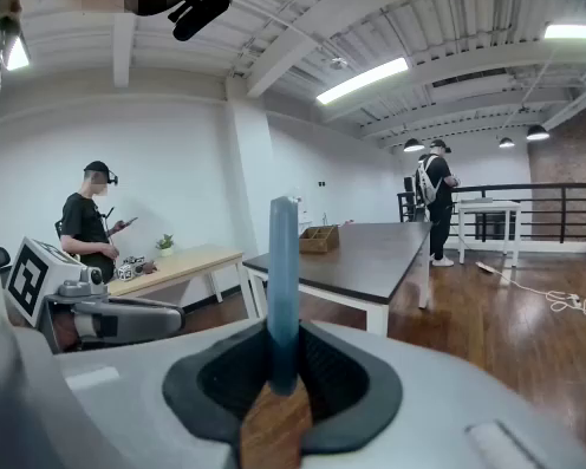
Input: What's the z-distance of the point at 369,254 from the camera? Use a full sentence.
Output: In this image, the depth of the point at 369,254 is roughly 0.80 m.
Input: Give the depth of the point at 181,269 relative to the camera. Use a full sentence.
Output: The camera depth at the point at 181,269 is 0.99 m.
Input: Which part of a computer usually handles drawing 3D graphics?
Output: The GPU (graphics card)
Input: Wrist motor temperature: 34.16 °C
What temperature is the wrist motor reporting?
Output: 34.16 °C
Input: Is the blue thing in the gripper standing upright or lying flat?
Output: Upright
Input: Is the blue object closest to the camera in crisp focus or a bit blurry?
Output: A bit blurry
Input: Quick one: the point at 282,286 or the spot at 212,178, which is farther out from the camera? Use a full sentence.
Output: Given the spot at 212,178 and the point at 282,286, the farther one from the lens is the spot at 212,178.
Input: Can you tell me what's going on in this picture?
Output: A gripper holds a slim blue object in a bright, white-walled room with tables and a wooden floor, while two people in dark clothes stand in the background.
